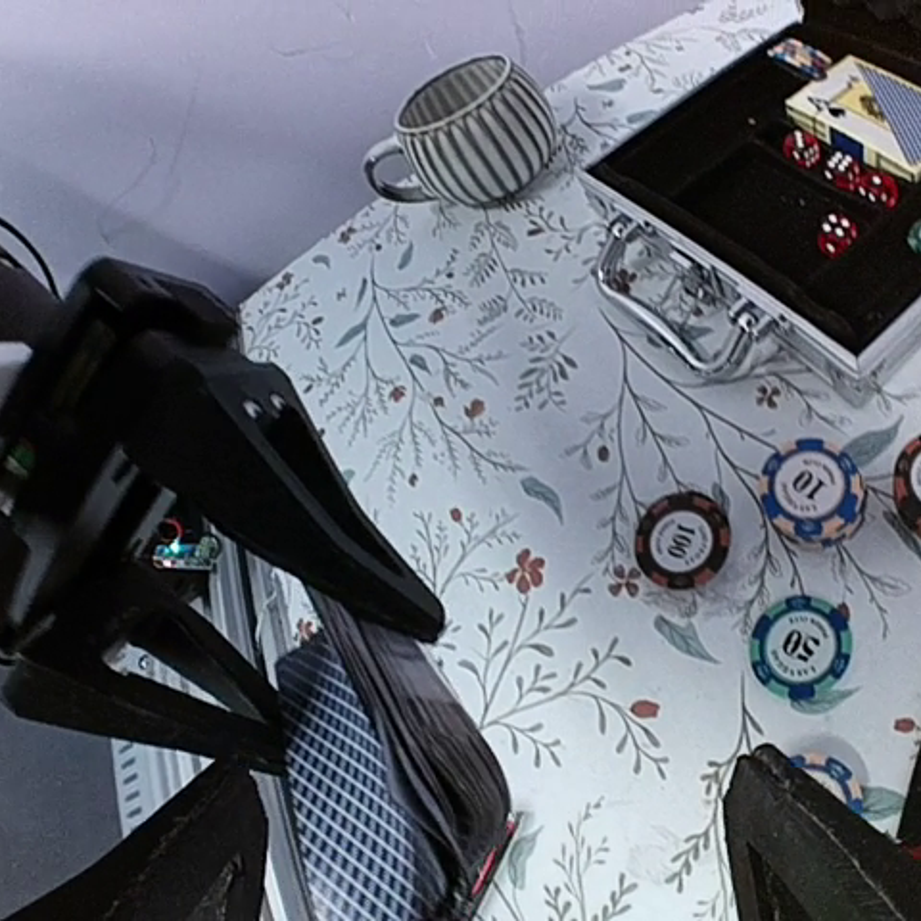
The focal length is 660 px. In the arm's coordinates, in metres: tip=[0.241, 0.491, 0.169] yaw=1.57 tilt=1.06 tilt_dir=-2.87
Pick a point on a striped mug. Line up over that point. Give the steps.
Striped mug: pixel (476, 133)
Spot straight below the gripper: (682, 796)
Gap right in the picture ≈ -0.044 m
Gap up in the picture ≈ 0.351 m
Picture right, in the arm's axes = (cos(yaw), sin(yaw)) = (cos(1.57), sin(1.57)) = (0.001, 1.000)
Picture up, in the arm's axes = (-sin(yaw), cos(yaw)) = (-1.000, 0.001)
Move = gap right × picture right + gap up × picture up = -0.044 × (0.001, 1.000) + 0.351 × (-1.000, 0.001) = (-0.351, -0.044) m
Target = tip + move = (0.241, 0.491) + (-0.351, -0.044) = (-0.110, 0.447) m
Length of the move = √((-0.351)² + (-0.044)²) = 0.354 m
Already lined up (within 0.02 m)? 0.354 ≥ 0.02, so no
